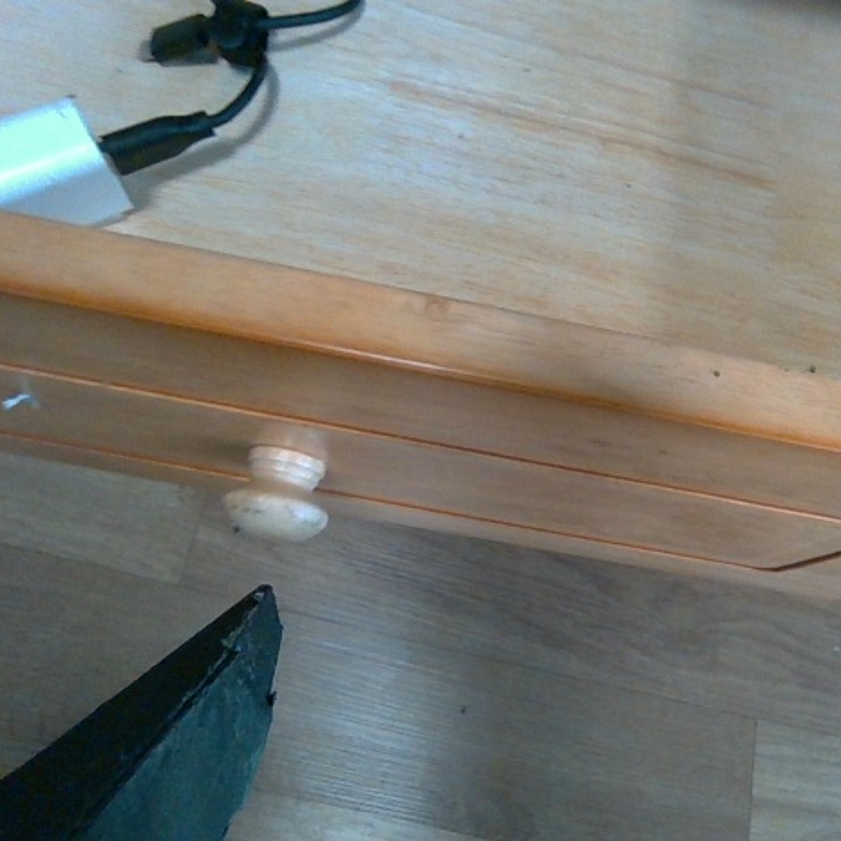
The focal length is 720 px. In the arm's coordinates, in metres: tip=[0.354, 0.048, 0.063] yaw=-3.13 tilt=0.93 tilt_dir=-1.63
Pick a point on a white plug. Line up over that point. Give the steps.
White plug: pixel (17, 160)
Spot straight below the gripper: (453, 714)
Offset right in the image: about -0.139 m
Offset up in the image: about 0.128 m
Image right, in the arm's axes = (cos(yaw), sin(yaw)) = (cos(-3.13), sin(-3.13)) = (-1.000, -0.012)
Image up, in the arm's axes = (-sin(yaw), cos(yaw)) = (0.012, -1.000)
Move = offset right * image right + offset up * image up = -0.139 * (-1.000, -0.012) + 0.128 * (0.012, -1.000) = (0.141, -0.126) m
Goal = tip + move = (0.354, 0.048) + (0.141, -0.126) = (0.495, -0.078) m
Length of the move = sqrt(0.141^2 + (-0.126)^2) = 0.189 m
Lined up to begin with (within 0.02 m)? 0.189 >= 0.02, so no
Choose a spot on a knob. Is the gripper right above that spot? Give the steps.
Knob: pixel (279, 492)
Spot straight below the gripper: (453, 714)
Offset right in the image: about -0.055 m
Offset up in the image: about 0.035 m
Image right, in the arm's axes = (cos(yaw), sin(yaw)) = (cos(-3.13), sin(-3.13)) = (-1.000, -0.012)
Image up, in the arm's axes = (-sin(yaw), cos(yaw)) = (0.012, -1.000)
Move = offset right * image right + offset up * image up = -0.055 * (-1.000, -0.012) + 0.035 * (0.012, -1.000) = (0.055, -0.034) m
Goal = tip + move = (0.354, 0.048) + (0.055, -0.034) = (0.409, 0.014) m
Length of the move = sqrt(0.055^2 + (-0.034)^2) = 0.065 m
Lined up (within 0.02 m)? 0.065 >= 0.02, so no
